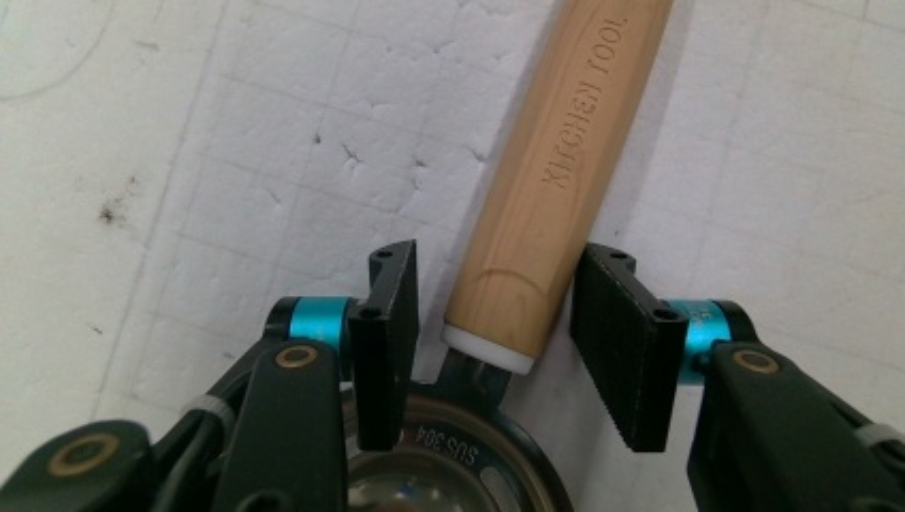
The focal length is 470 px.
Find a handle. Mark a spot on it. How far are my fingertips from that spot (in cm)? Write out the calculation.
Where the fingertips would meet: at (492, 286), depth ≈ 11.4 cm
Handle: at (566, 139), depth ≈ 9.3 cm
Ahead = object depth − fingertip depth = 9.3 − 11.4 = -2.1 cm
Right of the fingertips ≈ 1.3 cm
Down from the fingertips ≈ -3.1 cm
Distance = √(ahead² + right² + down²) = √((-2.1)² + 1.3² + (-3.1)²) = 4.0 cm
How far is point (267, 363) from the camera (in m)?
0.063
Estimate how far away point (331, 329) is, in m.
0.072
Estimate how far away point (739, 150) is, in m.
0.111
